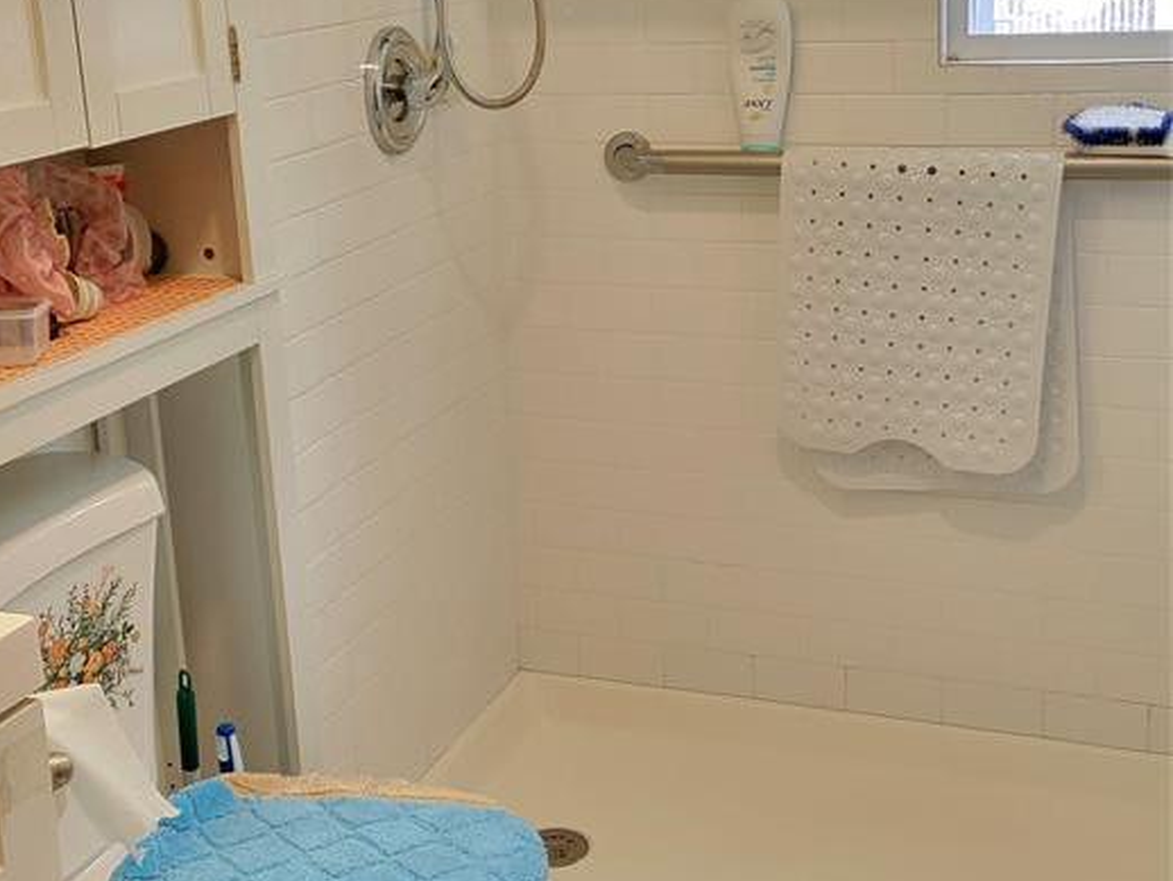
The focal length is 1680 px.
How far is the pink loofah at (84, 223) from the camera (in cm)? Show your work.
Opposite edges: (66, 159), (119, 300)
Physical size ≈ 17.1 cm
Apparent size = √((119 - 66)² + (300 - 159)²) = 151 px
Depth = focal length · physical size / apparent size = 1680 · 17.1 / 151 = 190.3 cm
